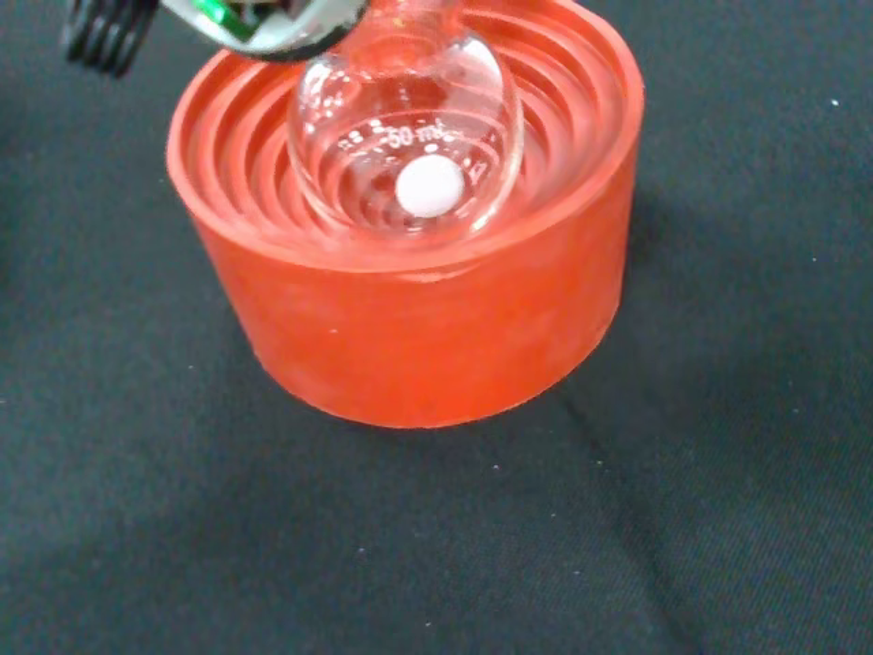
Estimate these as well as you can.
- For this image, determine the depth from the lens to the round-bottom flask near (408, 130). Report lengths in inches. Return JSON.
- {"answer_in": 6.1}
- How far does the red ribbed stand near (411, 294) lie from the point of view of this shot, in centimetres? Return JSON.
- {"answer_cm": 14.5}
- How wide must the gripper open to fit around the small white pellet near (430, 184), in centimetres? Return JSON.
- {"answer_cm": 1.3}
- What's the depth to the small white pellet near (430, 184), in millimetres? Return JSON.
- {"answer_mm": 156}
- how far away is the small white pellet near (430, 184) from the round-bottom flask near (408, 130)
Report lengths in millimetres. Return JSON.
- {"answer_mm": 11}
